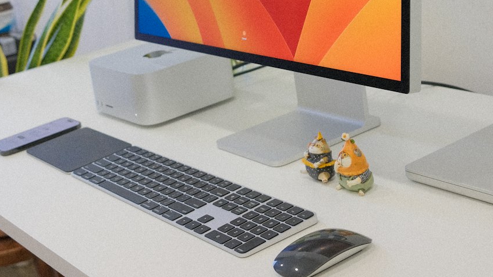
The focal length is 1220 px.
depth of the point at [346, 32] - 1.47 meters
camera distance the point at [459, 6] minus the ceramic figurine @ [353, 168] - 0.38 meters
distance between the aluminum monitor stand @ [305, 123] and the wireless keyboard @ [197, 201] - 0.25 meters
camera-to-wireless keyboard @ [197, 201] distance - 1.42 meters
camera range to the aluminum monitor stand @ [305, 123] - 1.62 meters
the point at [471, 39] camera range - 1.78 meters
